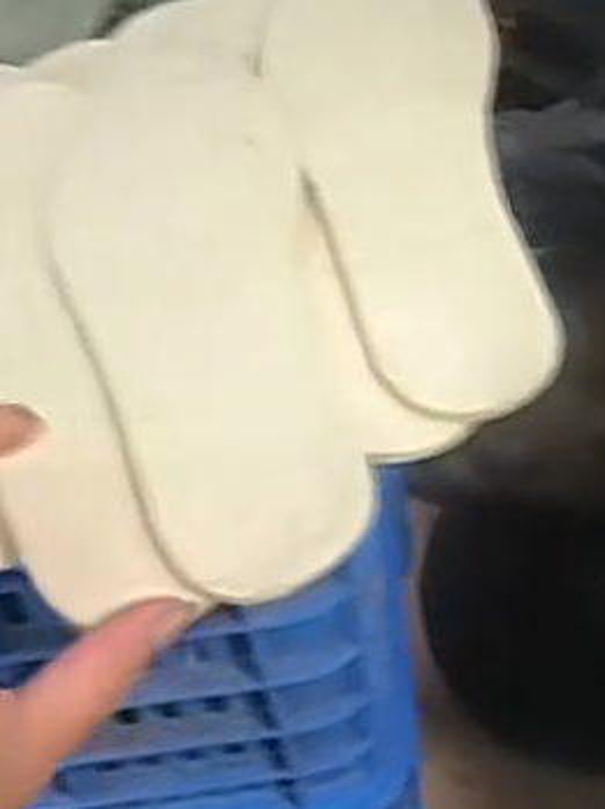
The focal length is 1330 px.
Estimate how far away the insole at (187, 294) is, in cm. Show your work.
Opposite edges: (133, 52), (269, 600)
True size ≈ 20.0 cm
Size in the image = sqrt((269 - 133)^2 + (600 - 52)^2) = 565 px
Depth = focal length * true size / size in the image = 1330 * 20.0 / 565 = 47.1 cm
